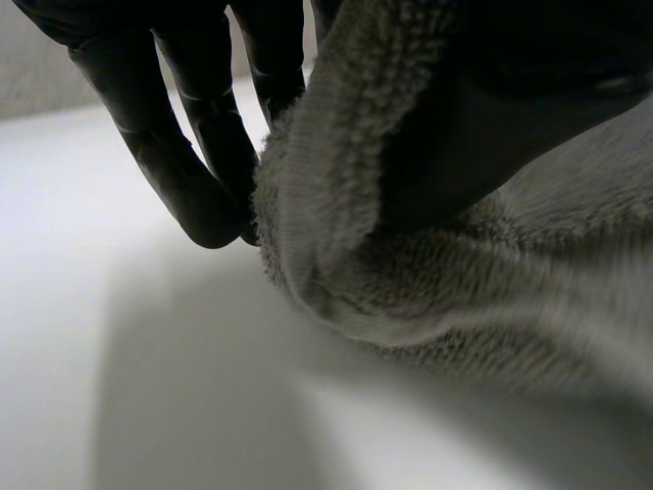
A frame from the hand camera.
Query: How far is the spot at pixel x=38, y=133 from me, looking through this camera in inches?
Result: about 18.6 inches
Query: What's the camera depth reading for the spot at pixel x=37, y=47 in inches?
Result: about 20.2 inches
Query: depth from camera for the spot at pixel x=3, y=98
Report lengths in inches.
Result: about 20.5 inches
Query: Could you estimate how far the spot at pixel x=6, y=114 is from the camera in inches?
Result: about 20.8 inches
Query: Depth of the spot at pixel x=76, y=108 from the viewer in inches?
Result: about 21.9 inches
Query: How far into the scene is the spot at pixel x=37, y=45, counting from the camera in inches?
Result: about 20.2 inches
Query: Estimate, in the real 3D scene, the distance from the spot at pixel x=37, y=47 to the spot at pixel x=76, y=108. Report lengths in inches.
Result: about 3.2 inches
